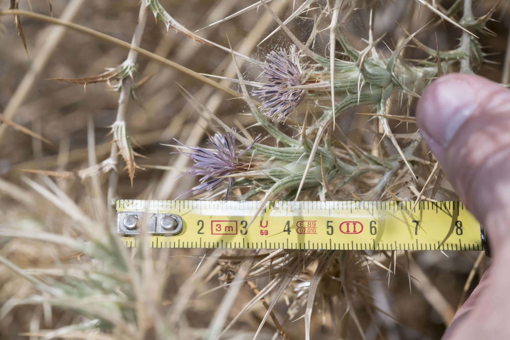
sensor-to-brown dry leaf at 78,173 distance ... 10.0 centimeters.
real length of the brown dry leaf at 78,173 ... 2.3 centimeters.
